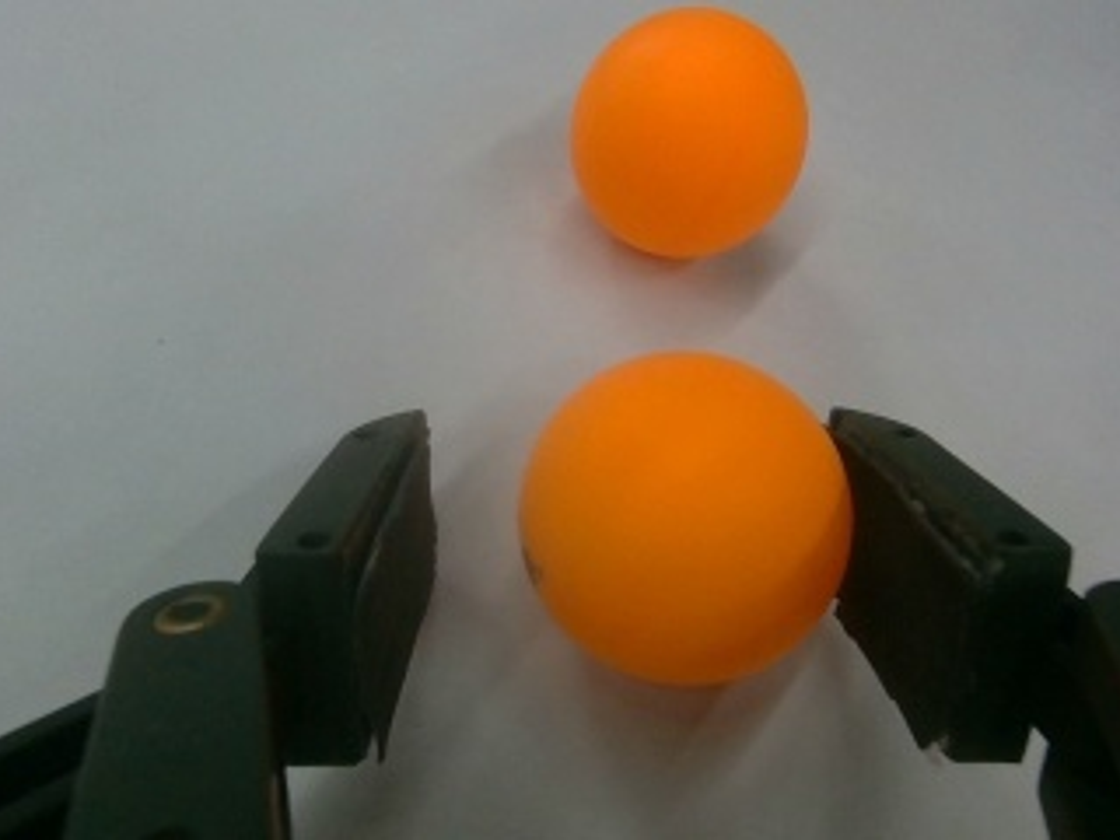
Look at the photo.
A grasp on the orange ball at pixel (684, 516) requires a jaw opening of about thirty-three millimetres.
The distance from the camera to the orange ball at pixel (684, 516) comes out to sixty-nine millimetres.
